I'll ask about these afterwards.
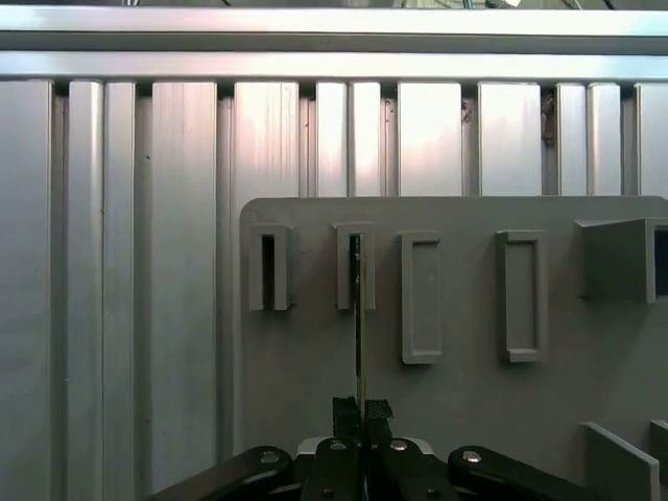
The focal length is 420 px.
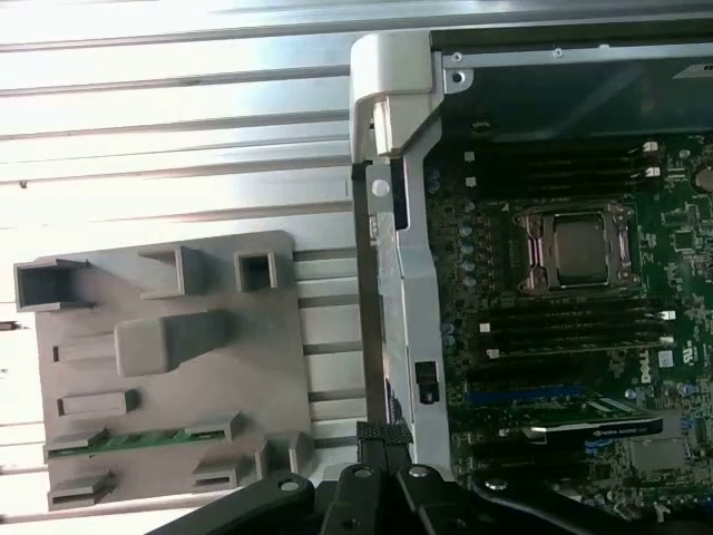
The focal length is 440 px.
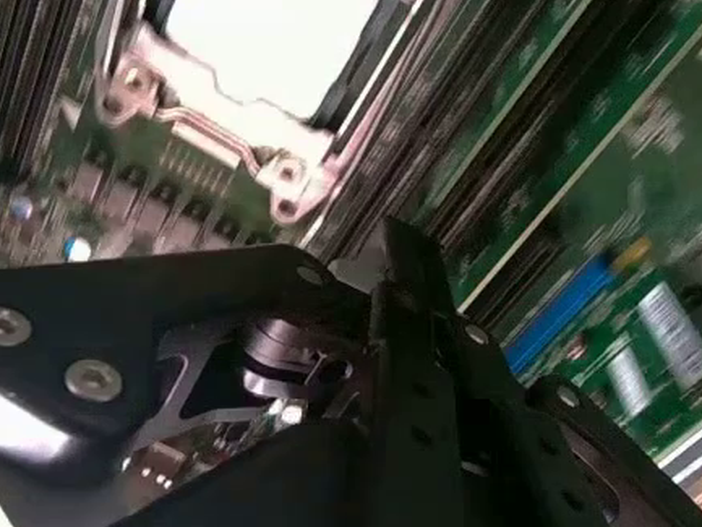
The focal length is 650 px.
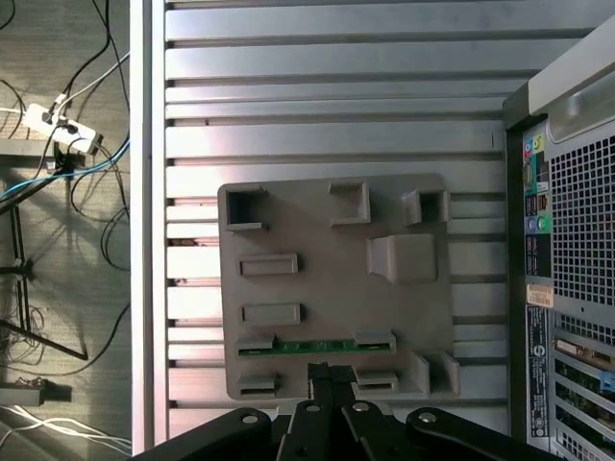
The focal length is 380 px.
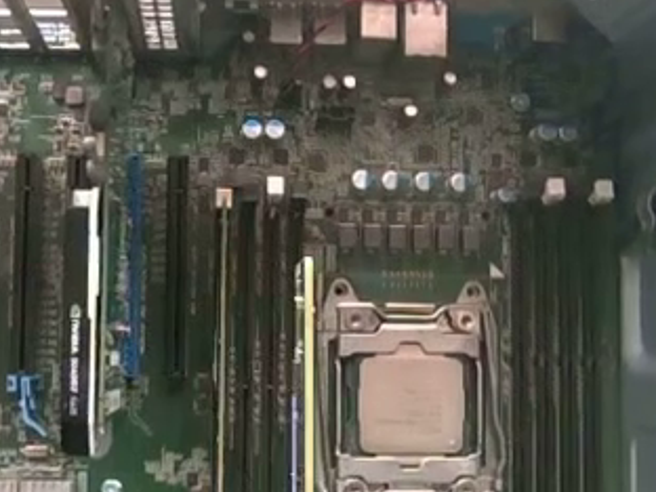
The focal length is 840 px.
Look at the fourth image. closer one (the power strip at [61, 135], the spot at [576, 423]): The spot at [576, 423]
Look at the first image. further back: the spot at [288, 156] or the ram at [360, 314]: The spot at [288, 156]
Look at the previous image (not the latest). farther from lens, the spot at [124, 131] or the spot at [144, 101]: The spot at [124, 131]
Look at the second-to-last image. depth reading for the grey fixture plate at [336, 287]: 361 millimetres
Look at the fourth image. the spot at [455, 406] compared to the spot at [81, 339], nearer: The spot at [455, 406]
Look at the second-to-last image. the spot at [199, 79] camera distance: 380 millimetres
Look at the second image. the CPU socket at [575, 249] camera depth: 354 millimetres
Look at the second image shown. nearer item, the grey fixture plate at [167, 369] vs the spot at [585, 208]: The grey fixture plate at [167, 369]
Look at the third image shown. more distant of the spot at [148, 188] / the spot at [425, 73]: The spot at [148, 188]
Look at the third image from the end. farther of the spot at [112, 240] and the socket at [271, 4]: The spot at [112, 240]
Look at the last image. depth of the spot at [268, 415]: 335 millimetres
